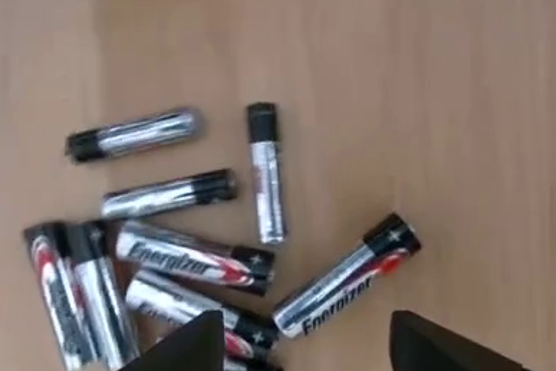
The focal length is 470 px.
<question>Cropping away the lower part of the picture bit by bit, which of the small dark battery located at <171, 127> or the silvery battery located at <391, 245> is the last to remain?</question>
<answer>the small dark battery</answer>
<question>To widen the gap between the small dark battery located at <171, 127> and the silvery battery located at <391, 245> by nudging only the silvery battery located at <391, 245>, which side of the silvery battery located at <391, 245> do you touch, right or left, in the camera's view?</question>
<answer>left</answer>
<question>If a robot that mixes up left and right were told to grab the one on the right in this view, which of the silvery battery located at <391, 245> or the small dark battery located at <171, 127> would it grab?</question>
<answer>the small dark battery</answer>
